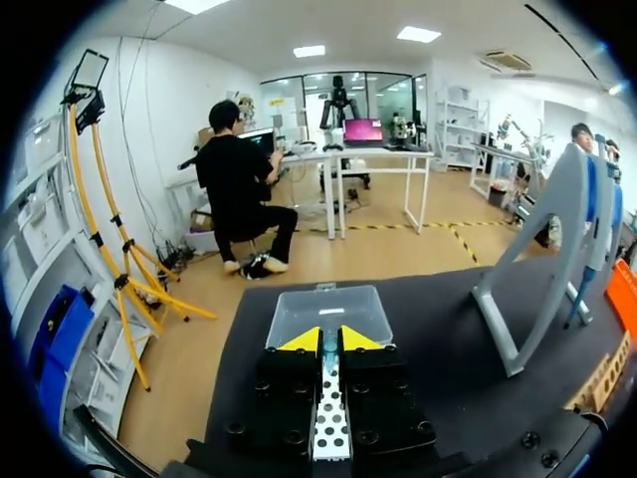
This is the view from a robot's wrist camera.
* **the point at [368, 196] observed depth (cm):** 258.7
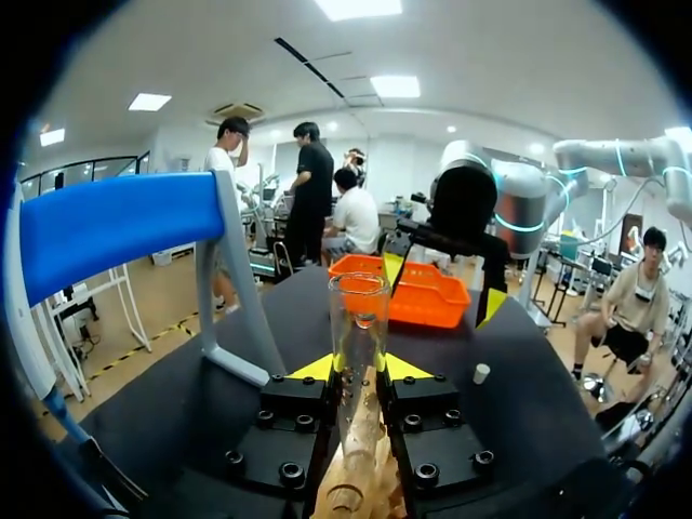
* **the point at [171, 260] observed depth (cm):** 299.7
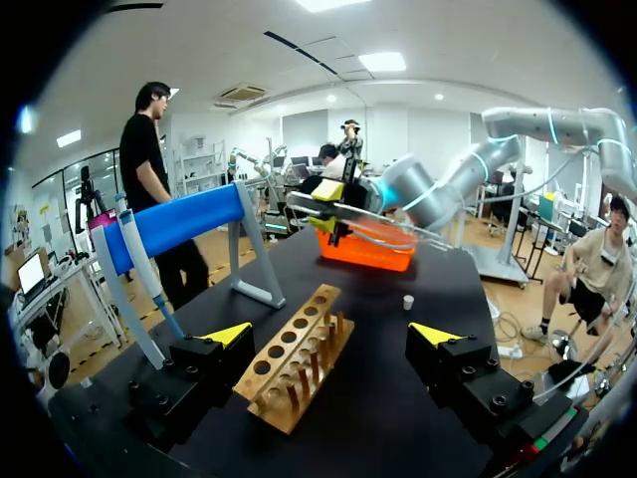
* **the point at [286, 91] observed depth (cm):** 336.9
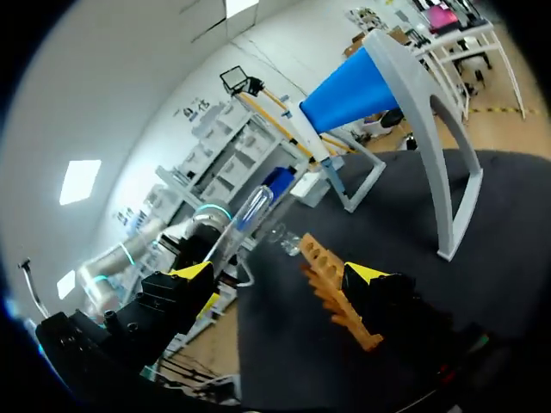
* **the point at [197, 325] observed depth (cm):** 216.5
